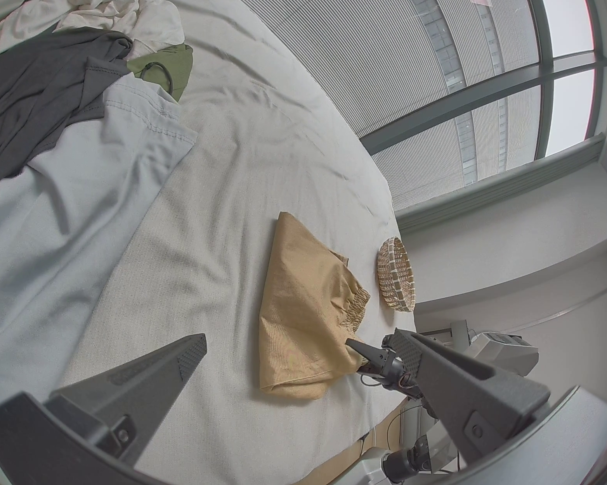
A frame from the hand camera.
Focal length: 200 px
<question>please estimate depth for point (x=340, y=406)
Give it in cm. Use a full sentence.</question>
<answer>In camera coordinates, point (x=340, y=406) has a depth of 32.4 cm.</answer>
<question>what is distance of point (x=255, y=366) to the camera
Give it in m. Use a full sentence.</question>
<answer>The camera is separated from point (x=255, y=366) by 0.227 m.</answer>
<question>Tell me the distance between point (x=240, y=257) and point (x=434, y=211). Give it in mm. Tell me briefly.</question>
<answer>Straight-line distance, point (x=240, y=257) to point (x=434, y=211): 1995 mm.</answer>
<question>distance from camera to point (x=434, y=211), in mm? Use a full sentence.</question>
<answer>Looking through the camera, point (x=434, y=211) is about 1707 mm away.</answer>
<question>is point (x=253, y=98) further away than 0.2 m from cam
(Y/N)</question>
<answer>Y</answer>
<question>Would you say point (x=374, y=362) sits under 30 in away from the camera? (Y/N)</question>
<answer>Y</answer>
